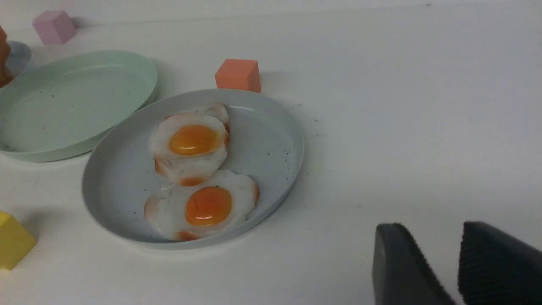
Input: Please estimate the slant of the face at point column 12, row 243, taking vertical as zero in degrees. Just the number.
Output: 1
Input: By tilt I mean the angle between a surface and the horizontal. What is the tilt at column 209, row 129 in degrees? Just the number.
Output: 10
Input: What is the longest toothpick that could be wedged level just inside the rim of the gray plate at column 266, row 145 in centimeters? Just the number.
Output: 17.9
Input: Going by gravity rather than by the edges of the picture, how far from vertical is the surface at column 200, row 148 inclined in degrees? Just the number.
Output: 72
